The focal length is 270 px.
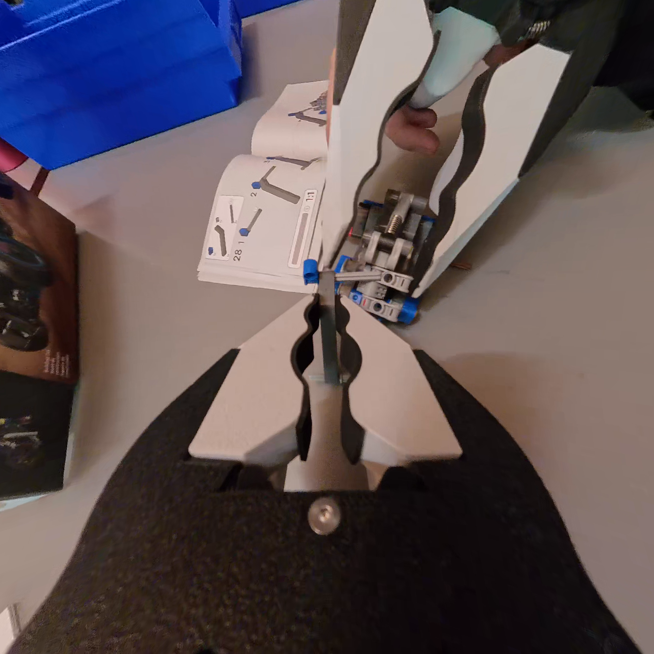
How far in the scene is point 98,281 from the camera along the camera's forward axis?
0.25 meters

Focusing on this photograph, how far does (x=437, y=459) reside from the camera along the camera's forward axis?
0.209 feet

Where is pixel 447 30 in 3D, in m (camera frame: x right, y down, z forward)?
(0.050, -0.124, 0.115)

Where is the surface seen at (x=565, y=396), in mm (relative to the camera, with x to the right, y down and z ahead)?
(122, 35, 140)

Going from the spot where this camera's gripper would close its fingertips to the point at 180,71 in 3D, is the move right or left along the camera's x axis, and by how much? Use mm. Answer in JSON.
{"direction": "left", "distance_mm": 151}

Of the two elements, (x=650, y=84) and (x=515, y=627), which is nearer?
(x=515, y=627)

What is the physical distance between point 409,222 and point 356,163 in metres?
0.05

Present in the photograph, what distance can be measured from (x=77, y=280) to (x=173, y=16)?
253 millimetres

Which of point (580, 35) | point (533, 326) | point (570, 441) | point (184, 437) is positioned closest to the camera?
point (184, 437)

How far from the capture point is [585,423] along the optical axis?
13.4cm

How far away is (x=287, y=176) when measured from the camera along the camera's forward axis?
22.0cm

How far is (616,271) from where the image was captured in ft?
0.52

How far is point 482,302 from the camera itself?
169 mm

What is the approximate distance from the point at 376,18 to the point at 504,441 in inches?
5.66

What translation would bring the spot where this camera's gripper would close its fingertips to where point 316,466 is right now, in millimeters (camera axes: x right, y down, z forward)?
(-6, 92, -1)

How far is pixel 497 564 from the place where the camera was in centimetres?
4.4

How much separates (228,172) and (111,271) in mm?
140

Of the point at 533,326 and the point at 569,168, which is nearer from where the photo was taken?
the point at 533,326

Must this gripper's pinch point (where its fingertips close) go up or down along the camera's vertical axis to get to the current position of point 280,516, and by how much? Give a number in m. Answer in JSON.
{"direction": "down", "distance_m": 0.049}

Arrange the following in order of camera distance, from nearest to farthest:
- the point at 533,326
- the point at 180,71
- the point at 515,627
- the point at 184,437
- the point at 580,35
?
the point at 515,627
the point at 184,437
the point at 580,35
the point at 533,326
the point at 180,71

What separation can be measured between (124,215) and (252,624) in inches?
13.80

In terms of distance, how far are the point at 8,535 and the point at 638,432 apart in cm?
35.6

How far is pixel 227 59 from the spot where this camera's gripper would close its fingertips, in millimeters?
306

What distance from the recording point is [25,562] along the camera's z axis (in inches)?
6.39

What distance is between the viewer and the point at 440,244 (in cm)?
12.4

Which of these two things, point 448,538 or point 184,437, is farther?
point 184,437

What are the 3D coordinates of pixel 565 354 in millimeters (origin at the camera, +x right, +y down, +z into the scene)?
(128, 15, 148)
